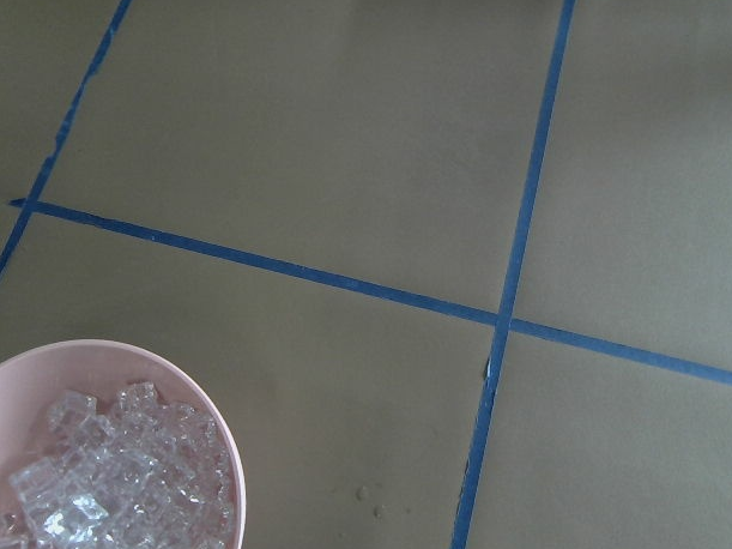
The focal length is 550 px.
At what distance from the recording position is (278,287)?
44.1 cm

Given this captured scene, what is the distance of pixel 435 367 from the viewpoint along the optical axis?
420 mm

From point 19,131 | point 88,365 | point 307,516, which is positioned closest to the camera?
point 88,365

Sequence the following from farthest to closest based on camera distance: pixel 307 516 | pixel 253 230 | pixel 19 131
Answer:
1. pixel 19 131
2. pixel 253 230
3. pixel 307 516

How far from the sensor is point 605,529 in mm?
387

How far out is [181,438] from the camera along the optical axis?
373mm

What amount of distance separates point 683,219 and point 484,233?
160mm

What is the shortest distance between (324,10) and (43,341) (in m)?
0.38

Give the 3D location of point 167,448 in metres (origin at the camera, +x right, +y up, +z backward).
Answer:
(-0.133, -0.116, -0.370)

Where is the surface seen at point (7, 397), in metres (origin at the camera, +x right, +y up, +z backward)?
(-0.229, -0.079, -0.353)

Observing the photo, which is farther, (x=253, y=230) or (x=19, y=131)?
(x=19, y=131)

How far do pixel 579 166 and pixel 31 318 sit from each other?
1.514 feet

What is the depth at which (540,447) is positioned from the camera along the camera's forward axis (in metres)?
0.40

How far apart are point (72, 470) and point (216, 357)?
0.12m

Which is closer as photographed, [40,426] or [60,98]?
[40,426]

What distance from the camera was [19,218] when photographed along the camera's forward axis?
0.46 metres

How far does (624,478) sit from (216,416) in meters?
0.29

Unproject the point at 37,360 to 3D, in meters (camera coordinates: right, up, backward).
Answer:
(-0.202, -0.053, -0.341)

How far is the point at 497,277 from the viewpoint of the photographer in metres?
0.44

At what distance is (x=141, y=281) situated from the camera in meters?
0.45

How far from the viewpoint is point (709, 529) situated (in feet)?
1.26

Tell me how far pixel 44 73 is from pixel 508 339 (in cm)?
47.2

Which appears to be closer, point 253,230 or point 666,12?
point 253,230
